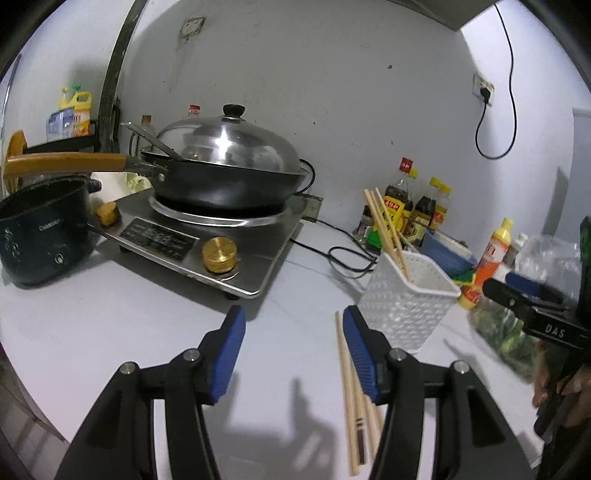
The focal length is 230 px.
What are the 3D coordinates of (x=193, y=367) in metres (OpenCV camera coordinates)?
(-0.035, 0.041, 0.068)

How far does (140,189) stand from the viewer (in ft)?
1.453

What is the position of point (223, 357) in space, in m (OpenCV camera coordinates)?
(-0.027, 0.042, 0.081)

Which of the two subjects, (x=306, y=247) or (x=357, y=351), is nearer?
(x=357, y=351)

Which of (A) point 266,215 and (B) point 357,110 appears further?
(B) point 357,110

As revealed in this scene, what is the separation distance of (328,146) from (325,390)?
0.597 meters

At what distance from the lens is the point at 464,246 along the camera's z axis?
1.746ft

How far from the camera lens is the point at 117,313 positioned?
222 millimetres

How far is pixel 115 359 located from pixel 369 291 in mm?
340

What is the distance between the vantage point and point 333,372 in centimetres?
23.8

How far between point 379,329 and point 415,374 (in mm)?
213

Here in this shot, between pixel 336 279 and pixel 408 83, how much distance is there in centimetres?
60.5

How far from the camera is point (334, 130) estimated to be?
1.872 feet

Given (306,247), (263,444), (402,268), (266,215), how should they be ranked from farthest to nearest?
1. (306,247)
2. (266,215)
3. (402,268)
4. (263,444)

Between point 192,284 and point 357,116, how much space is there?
0.591 m

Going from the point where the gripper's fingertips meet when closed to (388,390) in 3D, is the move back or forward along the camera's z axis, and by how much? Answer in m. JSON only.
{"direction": "back", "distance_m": 0.065}

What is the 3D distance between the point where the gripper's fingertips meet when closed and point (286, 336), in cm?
16.3

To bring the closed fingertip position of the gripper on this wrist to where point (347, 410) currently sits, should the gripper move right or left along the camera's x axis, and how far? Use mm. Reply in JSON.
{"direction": "right", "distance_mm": 58}

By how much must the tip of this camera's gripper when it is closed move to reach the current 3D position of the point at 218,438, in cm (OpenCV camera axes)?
(-6.5, 13.0, 1.1)

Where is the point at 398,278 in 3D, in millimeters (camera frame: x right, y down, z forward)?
(123, 31, 243)

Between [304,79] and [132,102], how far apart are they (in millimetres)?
685

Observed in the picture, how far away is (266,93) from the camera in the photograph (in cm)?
54.8

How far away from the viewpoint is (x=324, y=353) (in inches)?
10.31

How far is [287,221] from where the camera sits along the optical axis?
401mm

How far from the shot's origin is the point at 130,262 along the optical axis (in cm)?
31.5

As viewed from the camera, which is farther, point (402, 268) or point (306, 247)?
point (306, 247)

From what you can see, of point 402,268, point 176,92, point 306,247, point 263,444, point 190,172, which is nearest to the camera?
point 263,444
